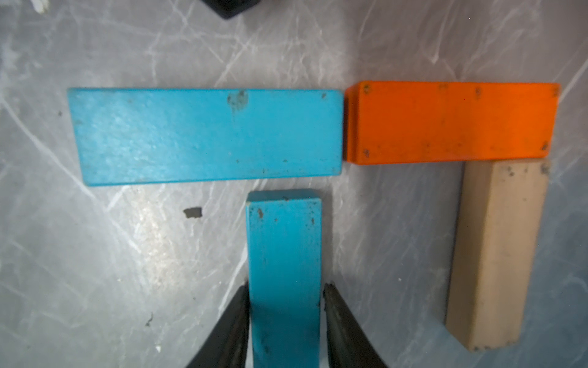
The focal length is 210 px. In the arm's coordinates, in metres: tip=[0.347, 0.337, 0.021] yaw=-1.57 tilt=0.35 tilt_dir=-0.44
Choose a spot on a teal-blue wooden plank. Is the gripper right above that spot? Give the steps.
Teal-blue wooden plank: pixel (282, 241)
Spot straight below the gripper: (289, 297)
Error right in the image ≈ -0.005 m
Error up in the image ≈ 0.031 m
Image right, in the arm's axes = (cos(yaw), sin(yaw)) = (cos(-1.57), sin(-1.57)) = (0.001, -1.000)
Image up, in the arm's axes = (-sin(yaw), cos(yaw)) = (1.000, 0.001)
Move = error right × image right + error up × image up = -0.005 × (0.001, -1.000) + 0.031 × (1.000, 0.001) = (0.031, 0.005) m
New position = tip + move = (0.347, 0.337) + (0.031, 0.005) = (0.378, 0.342) m
Distance to move = √(0.031² + 0.005²) = 0.031 m
Lined up (within 0.02 m)? 0.031 ≥ 0.02, so no
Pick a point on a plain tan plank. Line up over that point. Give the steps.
Plain tan plank: pixel (499, 251)
Spot straight below the gripper: (289, 297)
Error right in the image ≈ 0.096 m
Error up in the image ≈ 0.021 m
Image right, in the arm's axes = (cos(yaw), sin(yaw)) = (cos(-1.57), sin(-1.57)) = (0.001, -1.000)
Image up, in the arm's axes = (-sin(yaw), cos(yaw)) = (1.000, 0.001)
Move = error right × image right + error up × image up = 0.096 × (0.001, -1.000) + 0.021 × (1.000, 0.001) = (0.021, -0.096) m
New position = tip + move = (0.347, 0.337) + (0.021, -0.096) = (0.368, 0.241) m
Distance to move = √(0.021² + (-0.096)²) = 0.098 m
Lined up already (within 0.02 m)? 0.098 ≥ 0.02, so no
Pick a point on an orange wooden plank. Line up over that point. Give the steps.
Orange wooden plank: pixel (451, 122)
Spot straight below the gripper: (289, 297)
Error right in the image ≈ 0.062 m
Error up in the image ≈ 0.073 m
Image right, in the arm's axes = (cos(yaw), sin(yaw)) = (cos(-1.57), sin(-1.57)) = (0.001, -1.000)
Image up, in the arm's axes = (-sin(yaw), cos(yaw)) = (1.000, 0.001)
Move = error right × image right + error up × image up = 0.062 × (0.001, -1.000) + 0.073 × (1.000, 0.001) = (0.073, -0.062) m
New position = tip + move = (0.347, 0.337) + (0.073, -0.062) = (0.420, 0.275) m
Distance to move = √(0.073² + (-0.062)²) = 0.096 m
Lined up already (within 0.02 m)? 0.096 ≥ 0.02, so no
